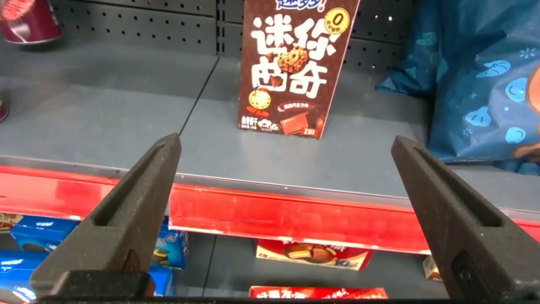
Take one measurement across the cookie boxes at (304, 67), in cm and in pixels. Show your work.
True size ≈ 8.7 cm
Edge pixels: (241, 64), (340, 69)
Size in the image = √((340 - 241)² + (69 - 64)²) = 99 px
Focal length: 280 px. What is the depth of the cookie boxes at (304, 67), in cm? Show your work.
Depth = focal length · true size / size in the image = 280 · 8.7 / 99 = 24.6 cm
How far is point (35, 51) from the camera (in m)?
0.382
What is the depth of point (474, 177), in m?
0.259
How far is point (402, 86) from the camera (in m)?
0.373
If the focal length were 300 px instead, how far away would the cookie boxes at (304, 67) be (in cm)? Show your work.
Depth = focal length · true size / size in the image = 300 · 8.7 / 99 = 26.4 cm
